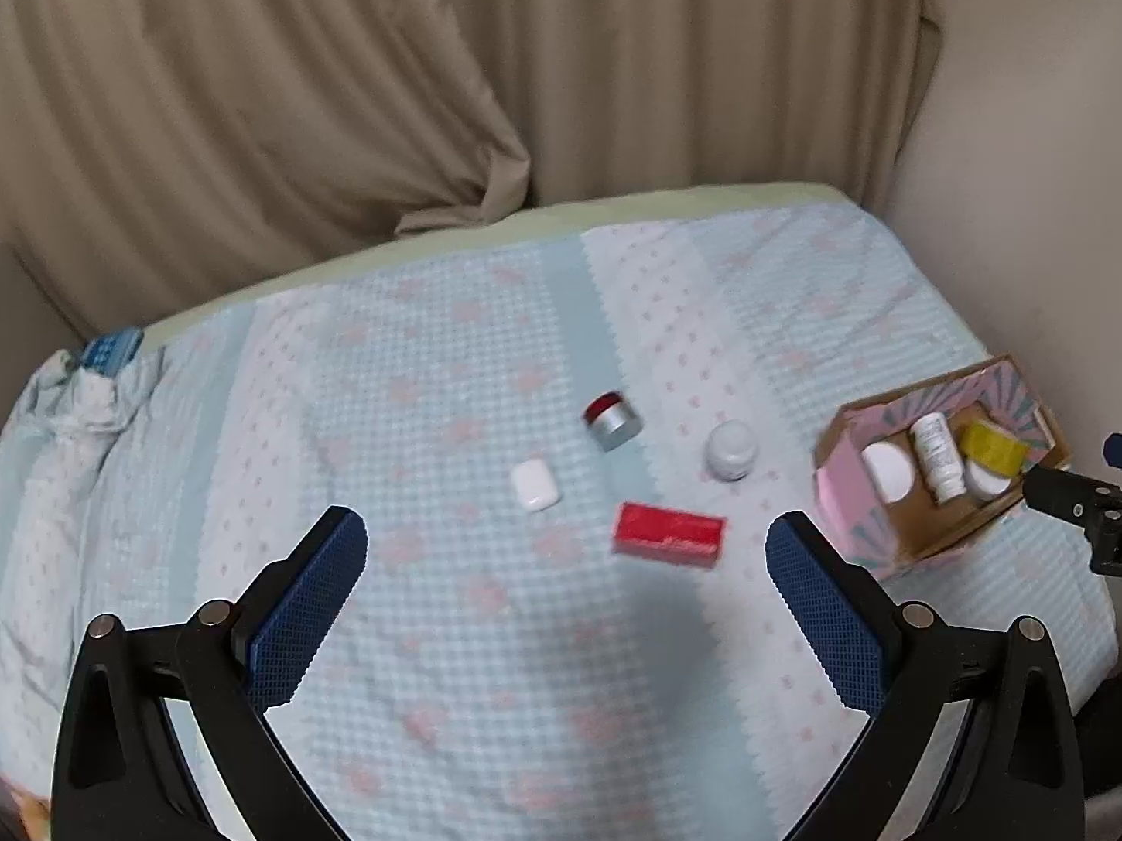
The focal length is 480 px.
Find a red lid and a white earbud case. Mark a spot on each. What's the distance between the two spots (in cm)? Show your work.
Red lid: pixel (604, 405), depth ≈ 53.7 cm
White earbud case: pixel (535, 485), depth ≈ 52.8 cm
Gap across the image ≈ 11.8 cm
Depth gap = 53.7 - 52.8 = 0.9 cm
Total distance = √(gap across the image² + depth gap²) = √(11.8² + 0.9²) = 11.8 cm
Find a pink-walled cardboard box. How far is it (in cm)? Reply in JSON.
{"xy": [863, 524], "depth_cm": 39.3}
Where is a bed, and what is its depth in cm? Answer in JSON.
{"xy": [453, 678], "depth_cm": 40.3}
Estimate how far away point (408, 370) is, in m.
0.647
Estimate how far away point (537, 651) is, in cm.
42.1
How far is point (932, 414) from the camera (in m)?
0.470
